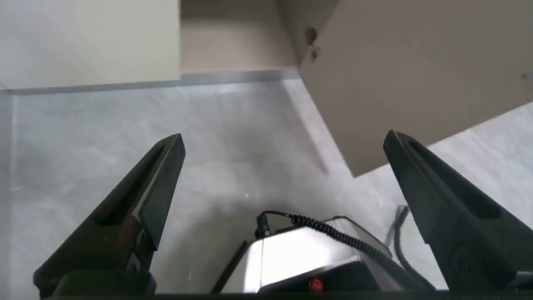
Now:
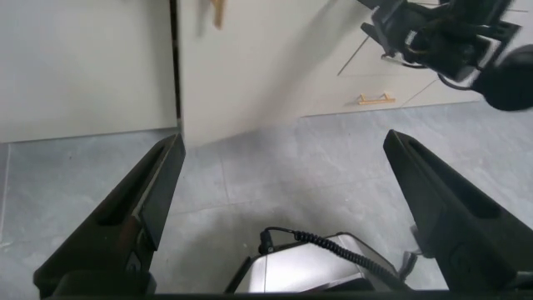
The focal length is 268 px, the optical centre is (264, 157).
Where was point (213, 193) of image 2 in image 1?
[215, 148]
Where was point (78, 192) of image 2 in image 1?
[84, 143]
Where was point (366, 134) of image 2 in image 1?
hidden
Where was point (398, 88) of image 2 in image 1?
hidden
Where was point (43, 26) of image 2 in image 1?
out of view
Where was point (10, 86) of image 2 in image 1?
[20, 22]
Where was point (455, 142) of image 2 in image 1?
hidden
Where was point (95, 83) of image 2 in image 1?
[103, 24]
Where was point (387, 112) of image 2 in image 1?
hidden
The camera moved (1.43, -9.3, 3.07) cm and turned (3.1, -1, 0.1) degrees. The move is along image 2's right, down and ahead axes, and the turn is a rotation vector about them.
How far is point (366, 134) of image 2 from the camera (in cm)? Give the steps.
Match in image 1: hidden, so can't triangulate
Estimated depth ≈ 104.6 cm
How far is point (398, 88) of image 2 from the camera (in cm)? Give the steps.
Match in image 1: hidden, so can't triangulate
Estimated depth ≈ 84.8 cm
